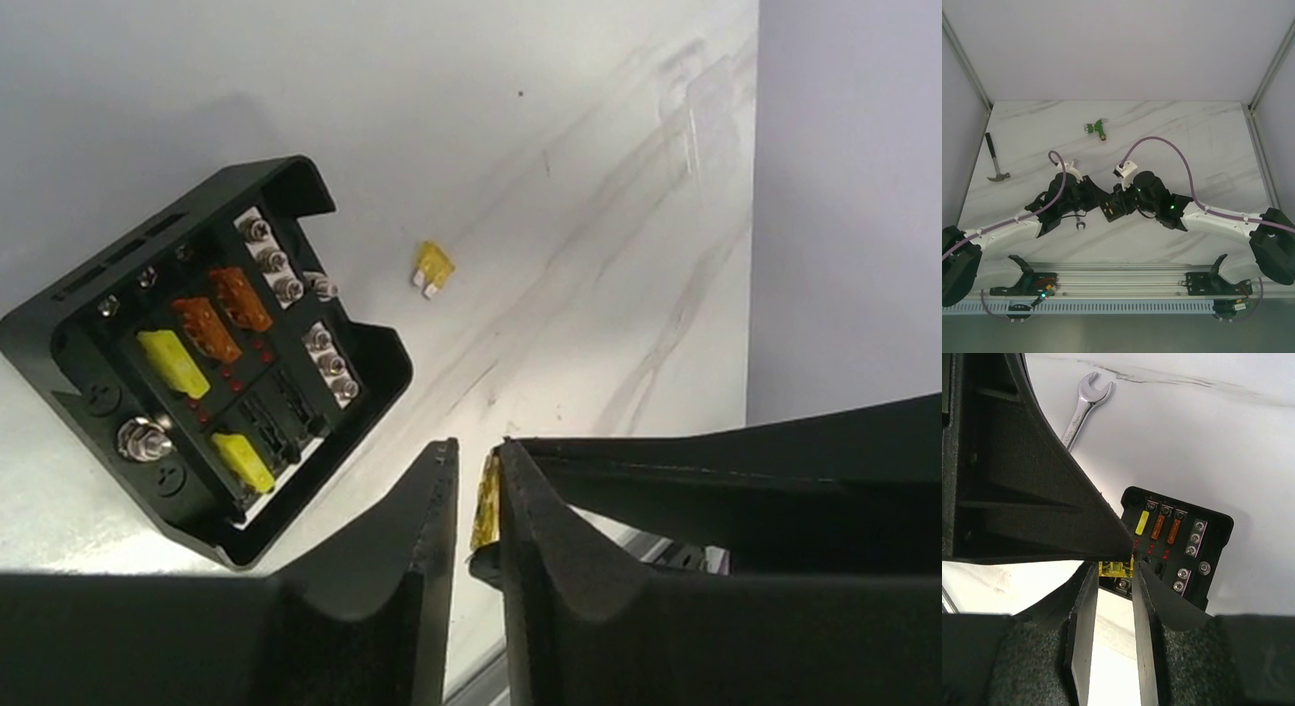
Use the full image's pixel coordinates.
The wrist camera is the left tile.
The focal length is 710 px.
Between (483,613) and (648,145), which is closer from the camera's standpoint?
(483,613)

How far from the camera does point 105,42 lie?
18.5cm

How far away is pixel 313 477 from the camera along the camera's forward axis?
0.215m

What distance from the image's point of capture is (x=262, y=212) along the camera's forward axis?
0.655 feet

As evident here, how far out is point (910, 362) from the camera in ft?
2.069

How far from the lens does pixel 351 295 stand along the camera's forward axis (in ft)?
0.860

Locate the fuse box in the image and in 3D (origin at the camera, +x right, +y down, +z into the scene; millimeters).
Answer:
(206, 360), at (-70, 2, 188)

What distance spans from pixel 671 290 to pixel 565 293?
0.496ft

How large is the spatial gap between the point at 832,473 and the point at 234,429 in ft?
0.489

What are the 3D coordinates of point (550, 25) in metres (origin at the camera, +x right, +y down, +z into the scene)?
(0.039, -0.161, 0.350)

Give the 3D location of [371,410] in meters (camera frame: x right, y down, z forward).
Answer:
(-0.033, 0.019, 0.235)

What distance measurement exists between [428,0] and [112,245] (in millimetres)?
163

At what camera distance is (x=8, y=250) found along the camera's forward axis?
17.2 centimetres

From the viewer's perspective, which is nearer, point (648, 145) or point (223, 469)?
point (223, 469)

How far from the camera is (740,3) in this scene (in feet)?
1.850

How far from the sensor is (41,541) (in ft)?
0.601

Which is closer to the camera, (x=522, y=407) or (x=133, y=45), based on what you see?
(x=133, y=45)

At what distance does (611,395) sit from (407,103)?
0.234 m
